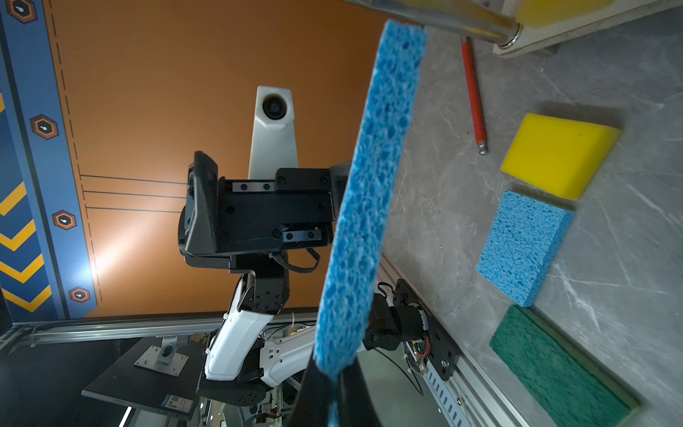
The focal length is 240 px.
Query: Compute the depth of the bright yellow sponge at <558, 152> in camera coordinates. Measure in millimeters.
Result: It's 260 mm away.
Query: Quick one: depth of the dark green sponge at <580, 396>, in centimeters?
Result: Close to 23.7 cm.
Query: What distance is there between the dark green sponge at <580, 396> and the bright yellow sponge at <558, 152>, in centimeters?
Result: ~23.2 cm
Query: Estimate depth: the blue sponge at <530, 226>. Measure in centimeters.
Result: Around 29.4 cm.
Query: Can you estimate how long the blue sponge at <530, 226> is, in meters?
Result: About 0.118 m.
